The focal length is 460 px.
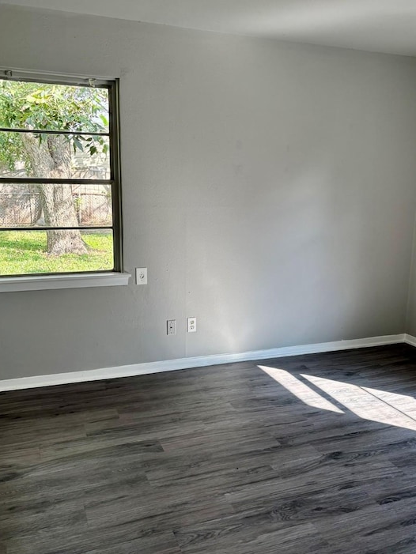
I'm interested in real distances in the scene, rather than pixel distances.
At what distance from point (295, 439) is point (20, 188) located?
236 cm

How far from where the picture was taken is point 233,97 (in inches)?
135

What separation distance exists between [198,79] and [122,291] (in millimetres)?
1620

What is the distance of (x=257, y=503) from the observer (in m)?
2.11

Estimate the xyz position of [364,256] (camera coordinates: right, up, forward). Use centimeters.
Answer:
(139, 18, 409)

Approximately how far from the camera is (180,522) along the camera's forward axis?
1.99 m

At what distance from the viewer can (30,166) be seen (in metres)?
3.11

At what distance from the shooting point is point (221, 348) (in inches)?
148

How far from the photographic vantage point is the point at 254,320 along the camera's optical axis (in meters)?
3.82

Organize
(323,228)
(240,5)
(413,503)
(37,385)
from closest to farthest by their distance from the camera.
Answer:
(413,503) < (240,5) < (37,385) < (323,228)

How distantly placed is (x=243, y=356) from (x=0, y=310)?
1859mm

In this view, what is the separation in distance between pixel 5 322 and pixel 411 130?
3.65 meters

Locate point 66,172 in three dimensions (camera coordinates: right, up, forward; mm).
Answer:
(-968, 713, 3195)

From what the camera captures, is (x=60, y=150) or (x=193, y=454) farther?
(x=60, y=150)

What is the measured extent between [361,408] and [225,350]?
3.83ft

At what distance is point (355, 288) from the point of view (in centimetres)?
411

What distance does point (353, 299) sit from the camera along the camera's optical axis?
162 inches

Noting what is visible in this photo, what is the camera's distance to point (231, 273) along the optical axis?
367 cm

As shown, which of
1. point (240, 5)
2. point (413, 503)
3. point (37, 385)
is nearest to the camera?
point (413, 503)

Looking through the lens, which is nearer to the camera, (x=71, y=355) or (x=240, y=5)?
(x=240, y=5)

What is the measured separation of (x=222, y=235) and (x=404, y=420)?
71.0 inches

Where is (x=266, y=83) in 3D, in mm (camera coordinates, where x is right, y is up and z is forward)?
(442, 1470, 3507)
